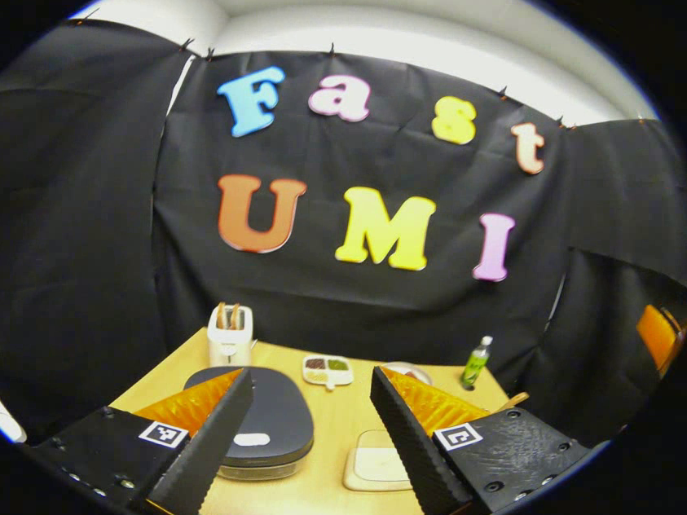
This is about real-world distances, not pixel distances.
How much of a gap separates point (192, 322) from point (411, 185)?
3.499 feet

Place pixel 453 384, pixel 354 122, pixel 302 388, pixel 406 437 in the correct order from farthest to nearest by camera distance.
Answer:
pixel 354 122 > pixel 453 384 > pixel 302 388 > pixel 406 437

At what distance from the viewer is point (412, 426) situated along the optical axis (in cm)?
7.9

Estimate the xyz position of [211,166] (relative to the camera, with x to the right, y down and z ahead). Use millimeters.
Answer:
(-492, -397, 841)

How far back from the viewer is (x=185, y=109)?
772mm

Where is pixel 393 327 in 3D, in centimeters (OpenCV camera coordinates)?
(19.1, 29.7, 94.0)

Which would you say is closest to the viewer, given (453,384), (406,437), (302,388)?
(406,437)

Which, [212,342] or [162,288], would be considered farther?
[162,288]

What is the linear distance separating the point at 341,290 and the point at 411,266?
272 millimetres

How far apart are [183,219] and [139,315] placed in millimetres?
476

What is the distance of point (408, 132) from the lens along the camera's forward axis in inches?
33.57

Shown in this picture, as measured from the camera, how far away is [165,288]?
89.3 centimetres

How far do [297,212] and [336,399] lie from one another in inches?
27.42

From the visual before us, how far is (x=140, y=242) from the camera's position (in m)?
0.760

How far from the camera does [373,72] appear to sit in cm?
80.0

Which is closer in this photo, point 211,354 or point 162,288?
point 211,354

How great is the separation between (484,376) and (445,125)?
3.503 feet

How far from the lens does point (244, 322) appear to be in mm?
674

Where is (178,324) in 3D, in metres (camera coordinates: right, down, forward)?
(-0.702, 0.329, 0.922)

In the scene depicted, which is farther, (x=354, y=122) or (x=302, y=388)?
(x=354, y=122)

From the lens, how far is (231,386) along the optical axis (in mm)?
110

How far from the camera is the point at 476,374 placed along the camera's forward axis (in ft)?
2.196

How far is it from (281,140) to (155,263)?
0.741 m
